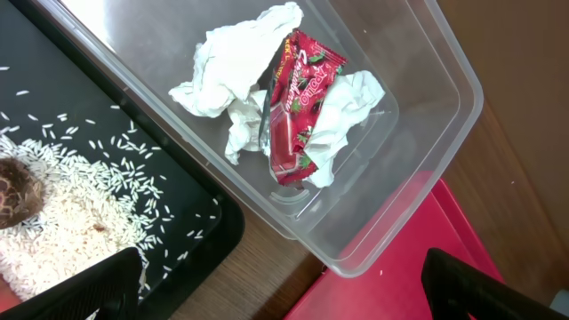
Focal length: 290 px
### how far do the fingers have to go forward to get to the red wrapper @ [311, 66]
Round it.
0.18 metres.

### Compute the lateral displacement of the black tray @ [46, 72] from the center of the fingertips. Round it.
Left 0.17 metres.

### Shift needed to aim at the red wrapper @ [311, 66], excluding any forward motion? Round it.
Right 0.02 metres; up 0.04 metres.

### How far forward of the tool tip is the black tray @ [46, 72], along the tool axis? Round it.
0.14 metres.

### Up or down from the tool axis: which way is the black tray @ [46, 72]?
Up.

